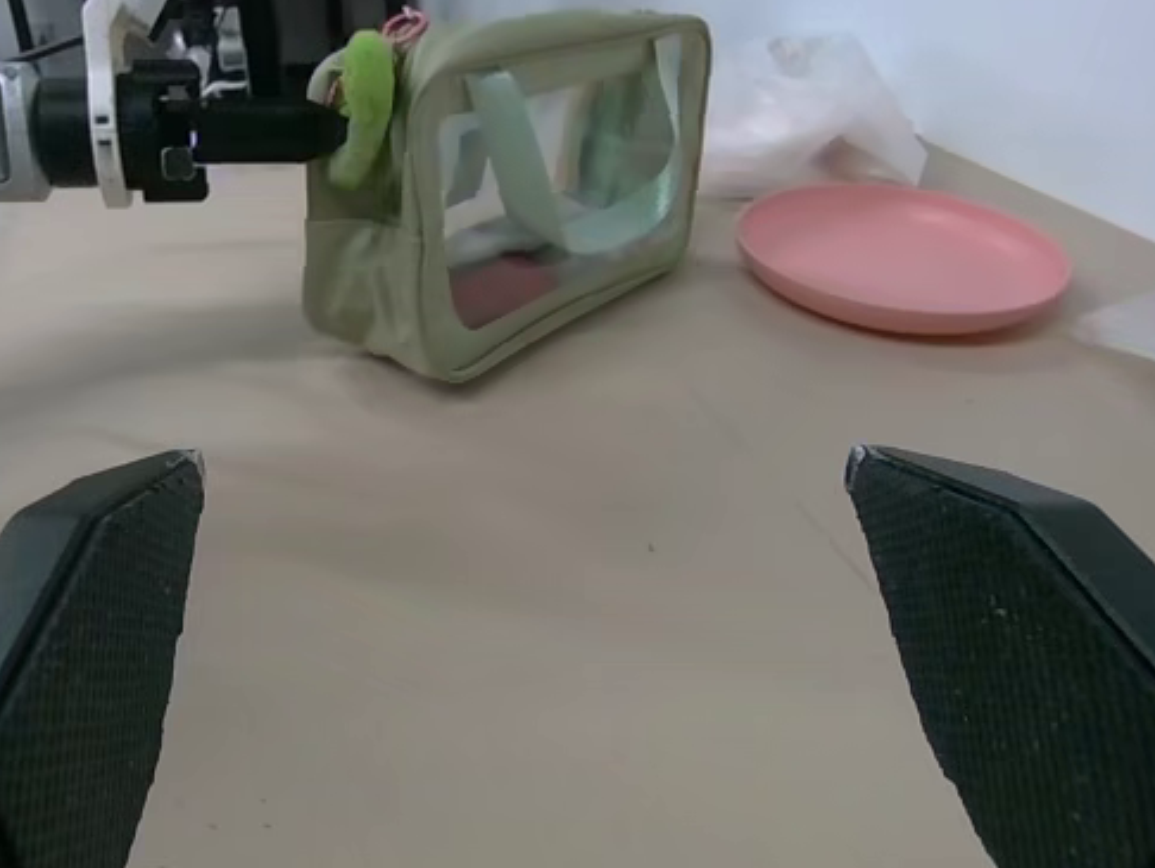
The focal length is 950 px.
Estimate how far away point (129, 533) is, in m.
0.079
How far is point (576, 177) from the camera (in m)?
0.532
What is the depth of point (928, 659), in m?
0.089
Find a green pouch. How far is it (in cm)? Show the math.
Position in the image: (526, 196)
Edges: (499, 359), (513, 20)
Apparent size = sqrt((513 - 499)^2 + (359 - 20)^2) = 339 px
Real size: about 16.4 cm
Distance = focal length * real size / apparent size = 950 * 16.4 / 339 = 46.0 cm
